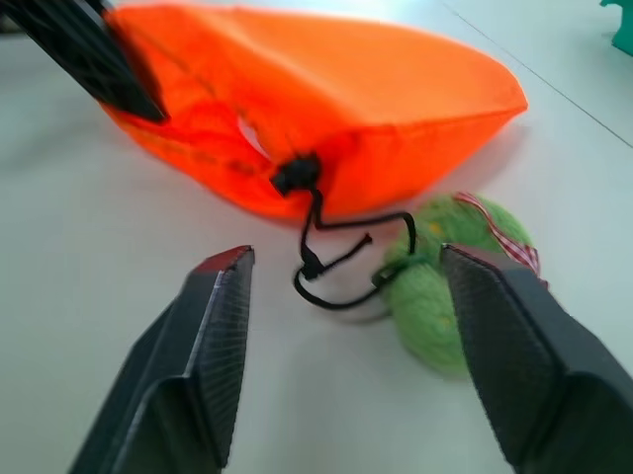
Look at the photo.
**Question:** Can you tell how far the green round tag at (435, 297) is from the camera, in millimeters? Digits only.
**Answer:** 134

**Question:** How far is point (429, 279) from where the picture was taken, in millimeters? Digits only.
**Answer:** 139

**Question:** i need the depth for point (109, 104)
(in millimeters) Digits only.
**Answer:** 171

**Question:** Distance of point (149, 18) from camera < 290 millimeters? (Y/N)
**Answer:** Y.

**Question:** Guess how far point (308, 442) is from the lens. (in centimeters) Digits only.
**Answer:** 10.1

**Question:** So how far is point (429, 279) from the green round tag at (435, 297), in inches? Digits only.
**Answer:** 0.3

